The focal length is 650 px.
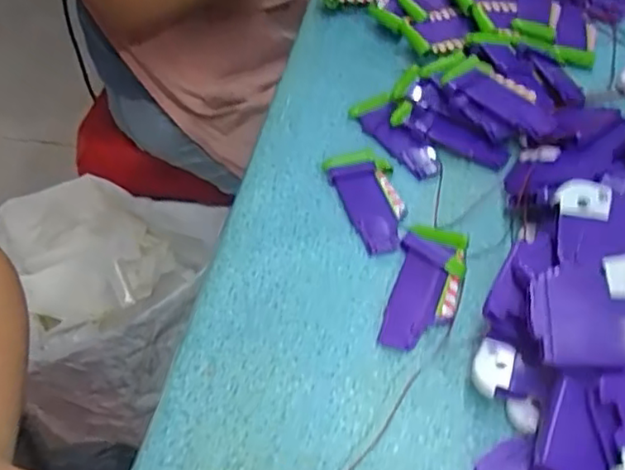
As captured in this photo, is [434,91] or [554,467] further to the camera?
[434,91]

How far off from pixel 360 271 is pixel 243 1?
498 millimetres

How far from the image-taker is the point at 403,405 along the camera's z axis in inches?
13.43

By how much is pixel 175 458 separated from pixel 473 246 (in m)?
0.220

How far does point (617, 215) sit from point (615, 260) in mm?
32

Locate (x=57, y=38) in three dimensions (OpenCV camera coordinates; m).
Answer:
(-0.687, -0.529, 1.743)

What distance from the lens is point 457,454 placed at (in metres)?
0.323

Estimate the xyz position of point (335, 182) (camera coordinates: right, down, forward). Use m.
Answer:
(0.016, -0.036, 0.446)

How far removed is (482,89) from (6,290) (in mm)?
343

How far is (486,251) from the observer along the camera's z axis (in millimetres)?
406

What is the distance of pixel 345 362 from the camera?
36.3 cm

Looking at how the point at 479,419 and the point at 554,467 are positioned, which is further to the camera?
the point at 479,419

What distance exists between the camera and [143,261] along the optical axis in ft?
2.911

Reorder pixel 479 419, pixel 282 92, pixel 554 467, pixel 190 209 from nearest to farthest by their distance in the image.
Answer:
pixel 554 467
pixel 479 419
pixel 282 92
pixel 190 209

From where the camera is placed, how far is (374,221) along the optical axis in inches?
16.68

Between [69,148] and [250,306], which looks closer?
[250,306]

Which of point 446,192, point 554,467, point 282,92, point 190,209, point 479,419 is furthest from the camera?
point 190,209

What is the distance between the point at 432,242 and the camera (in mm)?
404

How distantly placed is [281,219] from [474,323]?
5.73 inches

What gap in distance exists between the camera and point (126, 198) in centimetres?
94.5

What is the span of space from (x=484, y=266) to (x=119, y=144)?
2.116 feet

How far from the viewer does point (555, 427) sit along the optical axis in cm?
29.3

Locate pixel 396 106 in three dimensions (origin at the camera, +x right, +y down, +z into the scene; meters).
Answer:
(0.063, -0.096, 0.482)
